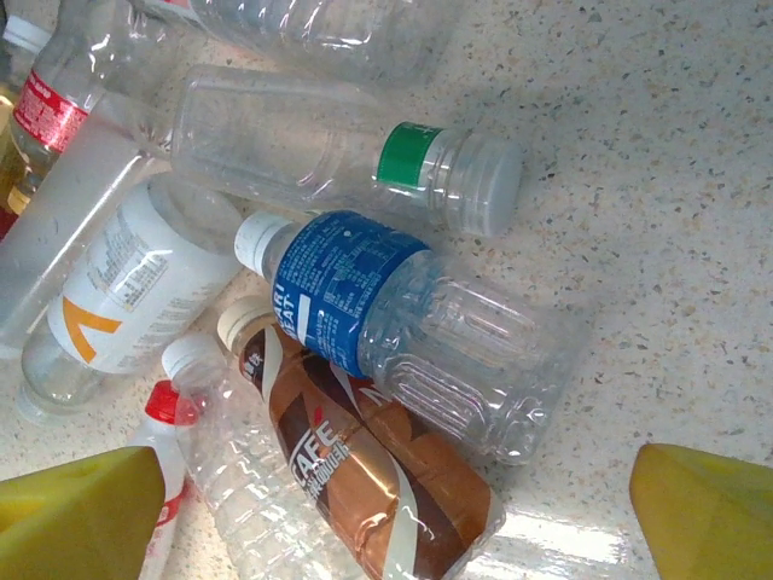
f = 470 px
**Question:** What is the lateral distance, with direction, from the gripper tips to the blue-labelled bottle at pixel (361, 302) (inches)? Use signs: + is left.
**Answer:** +0.5

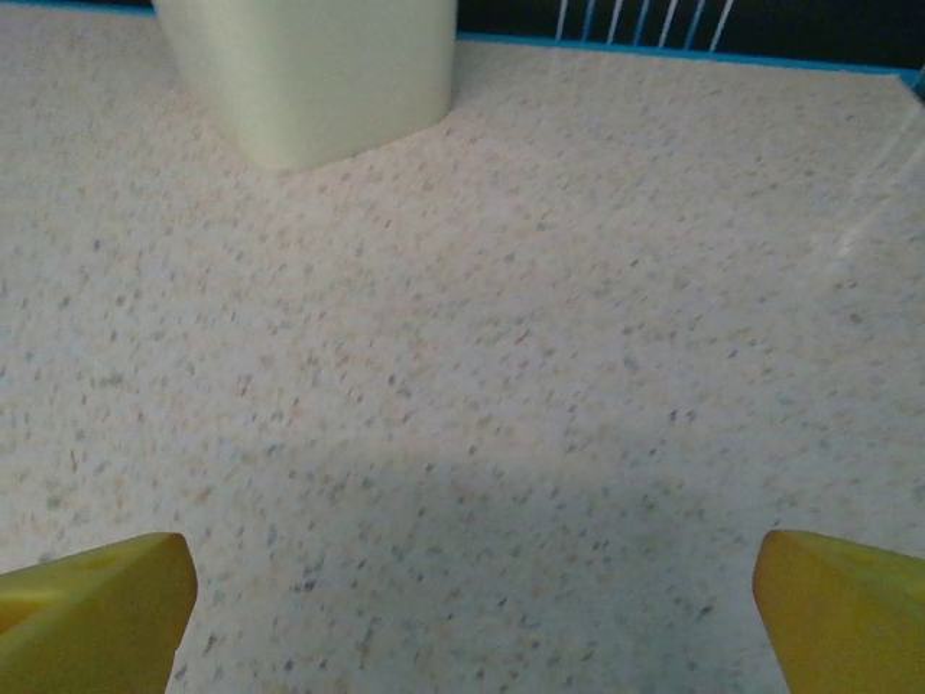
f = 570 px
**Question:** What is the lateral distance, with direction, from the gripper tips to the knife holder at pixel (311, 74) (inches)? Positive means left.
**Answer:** +2.7

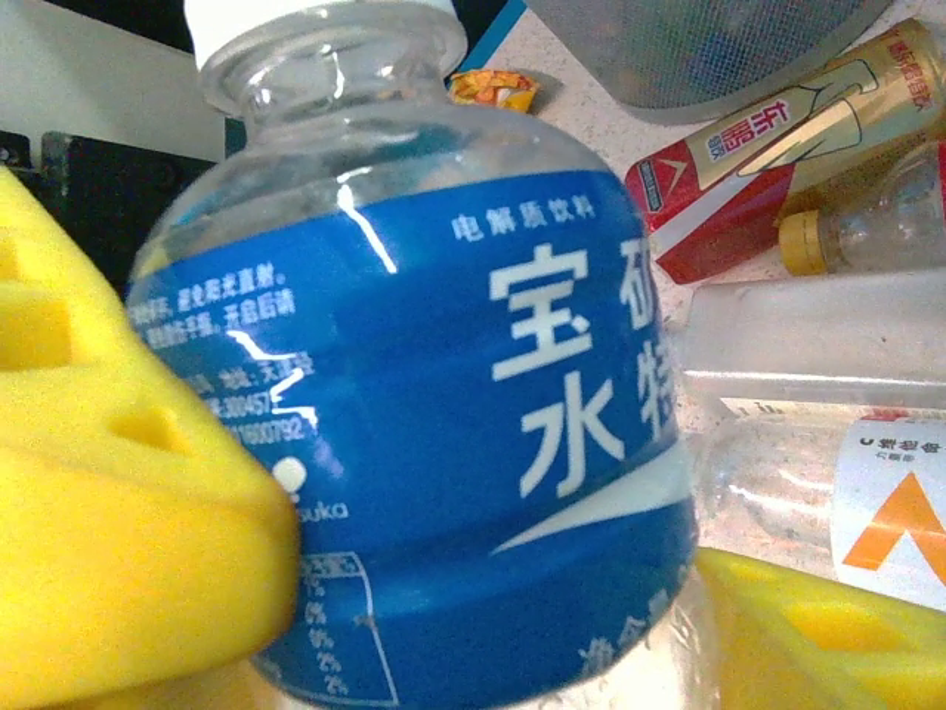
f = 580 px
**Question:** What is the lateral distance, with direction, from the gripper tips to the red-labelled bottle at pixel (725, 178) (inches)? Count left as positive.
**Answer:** -4.6

